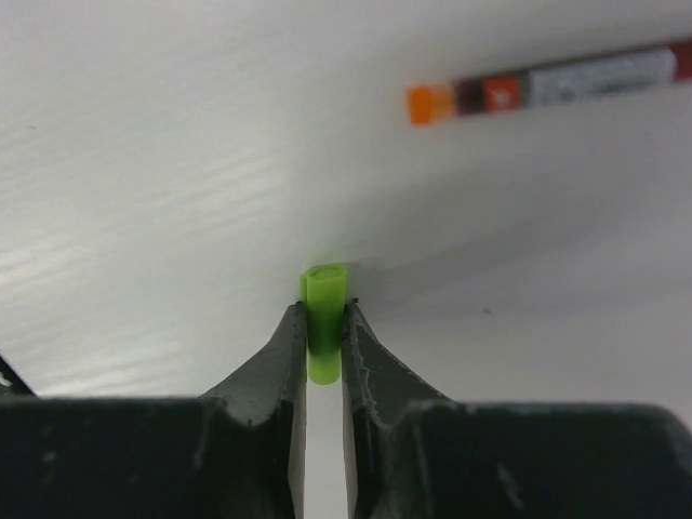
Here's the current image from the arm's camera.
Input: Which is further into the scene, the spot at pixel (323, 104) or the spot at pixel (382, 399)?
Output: spot at pixel (323, 104)
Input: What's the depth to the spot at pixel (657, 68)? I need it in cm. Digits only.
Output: 10
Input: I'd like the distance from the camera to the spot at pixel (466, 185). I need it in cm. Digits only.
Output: 13
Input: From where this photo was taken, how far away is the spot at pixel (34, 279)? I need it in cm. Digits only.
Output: 15
